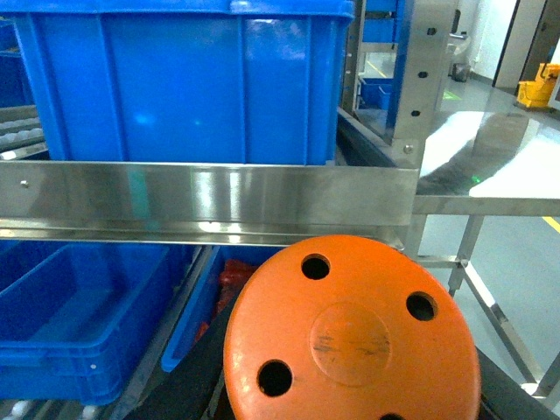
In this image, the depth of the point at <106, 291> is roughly 109 centimeters.
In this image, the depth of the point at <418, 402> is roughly 6 centimeters.
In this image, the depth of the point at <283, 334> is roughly 7 centimeters.
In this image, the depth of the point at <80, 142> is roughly 38 centimeters.
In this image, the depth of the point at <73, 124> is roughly 38 centimeters.
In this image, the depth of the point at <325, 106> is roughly 36 centimeters.
